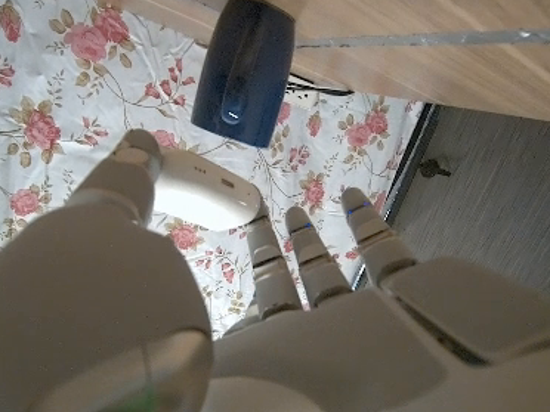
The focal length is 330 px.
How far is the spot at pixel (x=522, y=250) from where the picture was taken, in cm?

Around 144.6 centimetres.

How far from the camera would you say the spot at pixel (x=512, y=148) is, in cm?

154.2 centimetres or so.

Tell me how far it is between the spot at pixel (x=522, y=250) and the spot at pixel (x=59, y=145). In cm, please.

The distance is about 165.3 centimetres.

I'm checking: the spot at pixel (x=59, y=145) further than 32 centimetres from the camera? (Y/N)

Y

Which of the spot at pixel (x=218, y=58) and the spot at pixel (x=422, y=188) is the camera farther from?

That's the spot at pixel (x=422, y=188).

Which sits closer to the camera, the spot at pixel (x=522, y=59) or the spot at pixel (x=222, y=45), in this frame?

Closer: the spot at pixel (x=522, y=59)

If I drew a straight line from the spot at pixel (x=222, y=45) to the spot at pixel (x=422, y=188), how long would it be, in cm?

~177.5 centimetres

